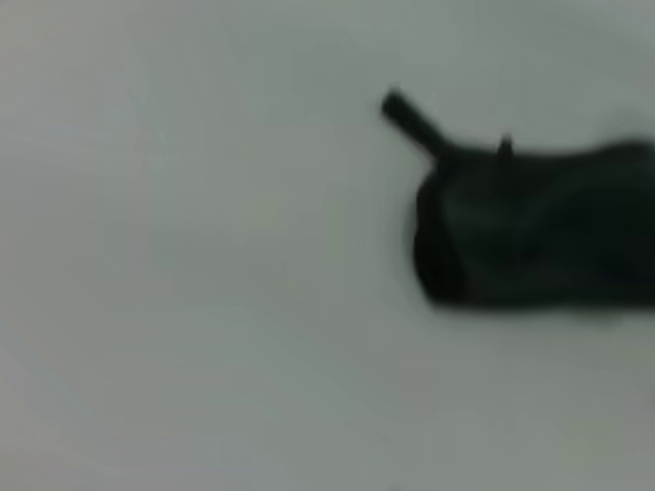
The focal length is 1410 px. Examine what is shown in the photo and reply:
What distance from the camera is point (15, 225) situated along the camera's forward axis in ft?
1.677

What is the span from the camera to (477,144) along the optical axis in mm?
624

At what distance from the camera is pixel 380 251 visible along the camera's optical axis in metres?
0.544

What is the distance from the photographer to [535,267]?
53.8 cm

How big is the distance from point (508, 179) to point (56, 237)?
18.3cm

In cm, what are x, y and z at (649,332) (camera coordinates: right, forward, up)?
(12.4, 53.8, -3.3)

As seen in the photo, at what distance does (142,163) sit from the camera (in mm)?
559

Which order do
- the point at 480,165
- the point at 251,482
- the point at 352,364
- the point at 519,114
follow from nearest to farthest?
the point at 251,482 → the point at 352,364 → the point at 480,165 → the point at 519,114

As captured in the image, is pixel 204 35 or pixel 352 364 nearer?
pixel 352 364

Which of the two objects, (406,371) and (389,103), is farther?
(389,103)

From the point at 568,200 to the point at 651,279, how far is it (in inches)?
1.76

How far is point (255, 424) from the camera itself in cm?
45.5

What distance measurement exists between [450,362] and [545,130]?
0.183 m

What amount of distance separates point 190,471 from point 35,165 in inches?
6.43

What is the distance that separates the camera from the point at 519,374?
502 mm

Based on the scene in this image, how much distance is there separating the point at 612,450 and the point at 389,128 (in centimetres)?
19.7

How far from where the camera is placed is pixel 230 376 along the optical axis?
471mm

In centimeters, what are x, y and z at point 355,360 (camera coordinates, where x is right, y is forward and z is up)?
(1.0, 49.0, -4.0)

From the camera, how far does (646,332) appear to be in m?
0.538

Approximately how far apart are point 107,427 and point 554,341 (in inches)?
6.84

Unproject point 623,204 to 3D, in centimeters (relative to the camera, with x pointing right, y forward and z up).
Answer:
(11.6, 54.9, 1.6)

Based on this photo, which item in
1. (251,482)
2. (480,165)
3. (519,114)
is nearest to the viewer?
(251,482)

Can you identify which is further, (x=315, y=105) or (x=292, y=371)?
(x=315, y=105)
